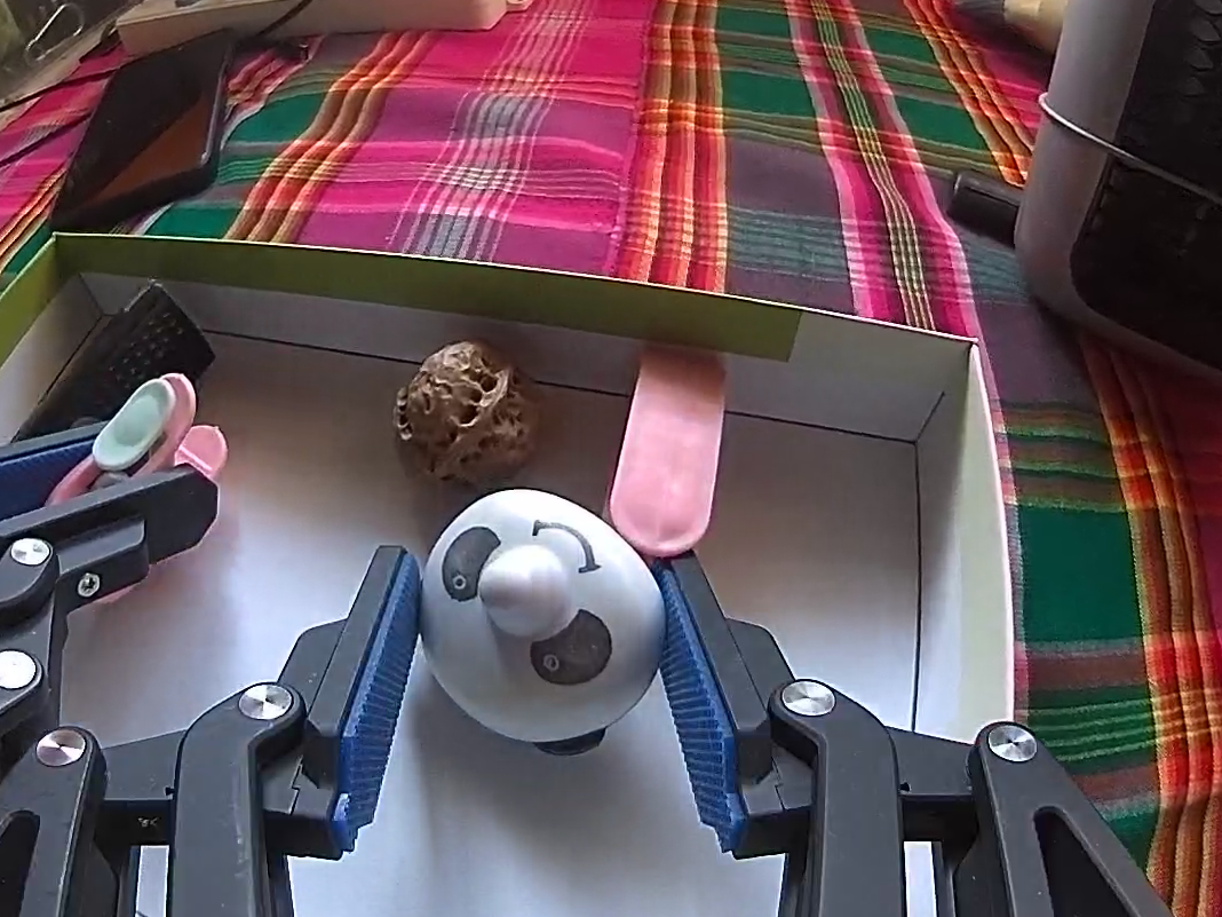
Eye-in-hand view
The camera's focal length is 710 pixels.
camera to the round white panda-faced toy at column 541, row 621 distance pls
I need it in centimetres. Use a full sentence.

The round white panda-faced toy at column 541, row 621 appears at a camera distance of 10.2 cm.

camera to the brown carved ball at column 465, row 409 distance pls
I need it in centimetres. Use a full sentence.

The brown carved ball at column 465, row 409 appears at a camera distance of 13.2 cm.

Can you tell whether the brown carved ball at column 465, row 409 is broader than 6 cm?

No.

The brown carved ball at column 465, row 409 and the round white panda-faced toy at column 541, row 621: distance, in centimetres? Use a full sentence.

The vector from the brown carved ball at column 465, row 409 to the round white panda-faced toy at column 541, row 621 has a length of 4.5 cm.

